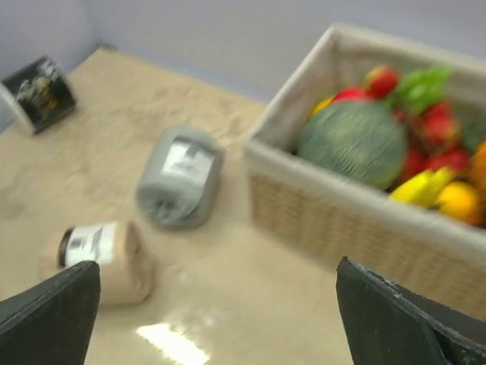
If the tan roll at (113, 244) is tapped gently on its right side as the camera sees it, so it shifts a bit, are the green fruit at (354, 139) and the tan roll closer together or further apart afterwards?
further apart
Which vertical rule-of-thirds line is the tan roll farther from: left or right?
right
